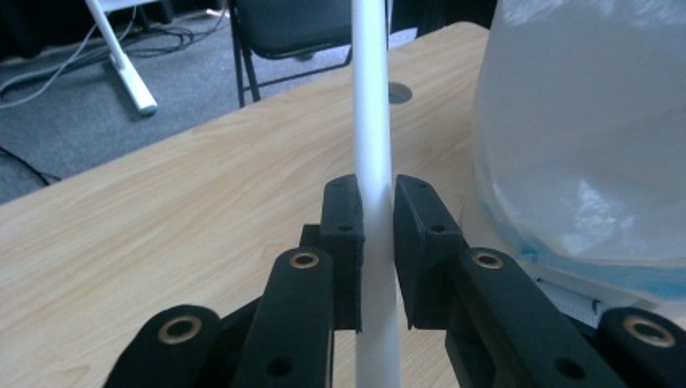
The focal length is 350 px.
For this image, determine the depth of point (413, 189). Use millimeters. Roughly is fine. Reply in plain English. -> The camera is 95 millimetres from point (413, 189).
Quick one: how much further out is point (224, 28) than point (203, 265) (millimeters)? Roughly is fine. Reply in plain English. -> About 1514 millimetres.
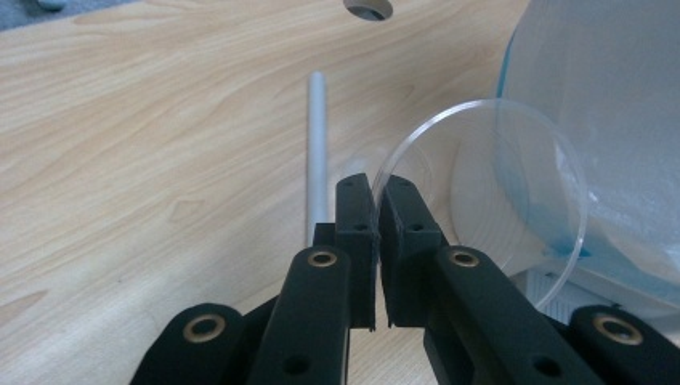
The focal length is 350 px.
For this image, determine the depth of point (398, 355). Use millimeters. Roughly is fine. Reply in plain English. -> The camera is 182 millimetres from point (398, 355).
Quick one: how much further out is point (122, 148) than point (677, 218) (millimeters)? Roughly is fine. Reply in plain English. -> About 113 millimetres.
